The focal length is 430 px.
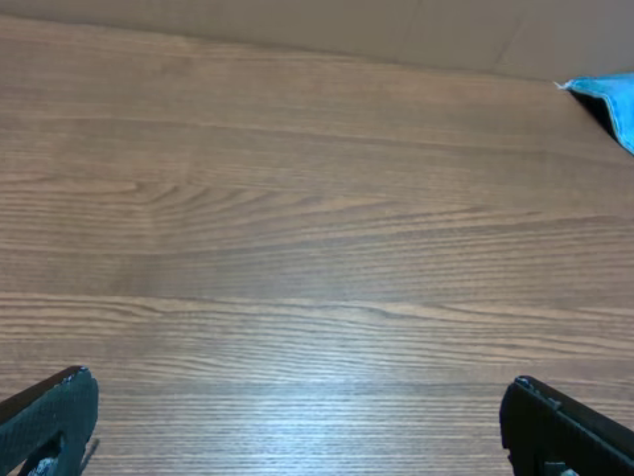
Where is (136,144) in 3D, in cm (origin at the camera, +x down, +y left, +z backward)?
(-9.7, 18.7, -43.7)

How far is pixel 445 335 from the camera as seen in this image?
1.269 feet

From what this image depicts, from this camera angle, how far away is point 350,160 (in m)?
0.48

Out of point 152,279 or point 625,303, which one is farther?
point 625,303

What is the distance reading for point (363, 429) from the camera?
12.93 inches

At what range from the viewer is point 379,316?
15.11 inches

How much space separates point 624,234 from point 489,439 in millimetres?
315

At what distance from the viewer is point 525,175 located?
52.6 centimetres

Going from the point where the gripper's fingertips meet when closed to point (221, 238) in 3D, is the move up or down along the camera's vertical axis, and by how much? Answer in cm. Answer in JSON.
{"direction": "up", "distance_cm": 3.3}

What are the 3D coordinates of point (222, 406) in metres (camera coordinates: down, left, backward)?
(0.126, 0.071, -0.317)

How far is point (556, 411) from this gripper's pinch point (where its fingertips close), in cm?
5.0

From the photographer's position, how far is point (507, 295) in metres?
0.42

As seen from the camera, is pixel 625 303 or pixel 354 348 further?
pixel 625 303

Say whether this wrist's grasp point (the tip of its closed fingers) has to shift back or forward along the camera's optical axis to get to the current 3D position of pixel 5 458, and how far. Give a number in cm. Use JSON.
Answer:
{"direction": "back", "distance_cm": 2.9}

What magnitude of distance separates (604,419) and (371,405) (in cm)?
28.6

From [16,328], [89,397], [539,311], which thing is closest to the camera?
[89,397]

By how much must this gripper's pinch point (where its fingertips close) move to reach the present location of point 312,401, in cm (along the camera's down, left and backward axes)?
(9.3, 0.0, -23.7)

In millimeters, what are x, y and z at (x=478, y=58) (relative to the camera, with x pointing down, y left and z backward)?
(-254, -229, -614)

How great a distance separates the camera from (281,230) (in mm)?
414

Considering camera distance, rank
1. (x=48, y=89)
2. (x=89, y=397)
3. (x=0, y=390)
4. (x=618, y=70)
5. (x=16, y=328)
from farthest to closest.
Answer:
1. (x=618, y=70)
2. (x=48, y=89)
3. (x=16, y=328)
4. (x=0, y=390)
5. (x=89, y=397)

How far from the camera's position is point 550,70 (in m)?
0.64

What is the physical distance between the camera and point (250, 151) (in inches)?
18.23

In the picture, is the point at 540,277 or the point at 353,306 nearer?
the point at 353,306

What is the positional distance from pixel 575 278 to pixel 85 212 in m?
0.49

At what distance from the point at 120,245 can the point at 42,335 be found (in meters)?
0.09

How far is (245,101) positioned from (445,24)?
0.29 m

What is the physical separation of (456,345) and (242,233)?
21.9 cm
